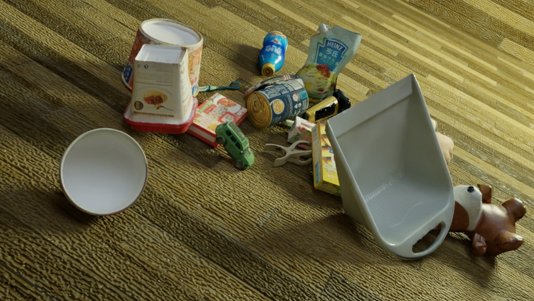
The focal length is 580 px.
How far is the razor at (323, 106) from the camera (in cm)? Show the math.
Edge pixels: (304, 119), (343, 91)
True size parallel to the image plane ~ 10.6 cm
Size in pixels = sqrt((343 - 304)**2 + (119 - 91)**2) = 48 px
Depth = focal length * true size / size in pixels = 580 * 10.6 / 48 = 128.1 cm
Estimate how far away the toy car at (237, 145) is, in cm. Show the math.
Edge pixels: (219, 124), (250, 166)
True size parallel to the image plane ~ 9.1 cm
Size in pixels = sqrt((250 - 219)**2 + (166 - 124)**2) = 52 px
Depth = focal length * true size / size in pixels = 580 * 9.1 / 52 = 101.5 cm
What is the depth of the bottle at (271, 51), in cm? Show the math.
Edge pixels: (276, 30), (267, 76)
True size parallel to the image plane ~ 11.6 cm
Size in pixels = sqrt((276 - 267)**2 + (76 - 30)**2) = 47 px
Depth = focal length * true size / size in pixels = 580 * 11.6 / 47 = 143.1 cm
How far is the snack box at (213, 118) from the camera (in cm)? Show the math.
Edge pixels: (229, 98), (204, 142)
True size parallel to the image plane ~ 9.4 cm
Size in pixels = sqrt((229 - 204)**2 + (142 - 98)**2) = 51 px
Depth = focal length * true size / size in pixels = 580 * 9.4 / 51 = 106.9 cm
